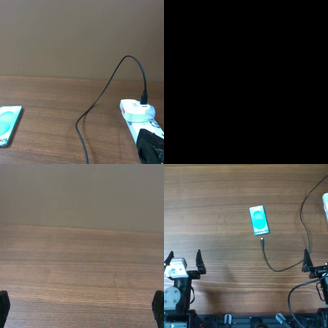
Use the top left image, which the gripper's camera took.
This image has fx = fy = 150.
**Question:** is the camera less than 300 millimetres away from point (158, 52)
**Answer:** No

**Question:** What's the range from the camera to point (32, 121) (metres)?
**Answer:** 0.379 metres

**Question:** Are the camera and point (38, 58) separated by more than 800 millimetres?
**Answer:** No

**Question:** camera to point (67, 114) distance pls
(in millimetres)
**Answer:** 417 millimetres

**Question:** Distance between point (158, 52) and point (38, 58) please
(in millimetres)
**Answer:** 474 millimetres

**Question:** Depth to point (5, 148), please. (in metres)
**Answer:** 0.299 metres

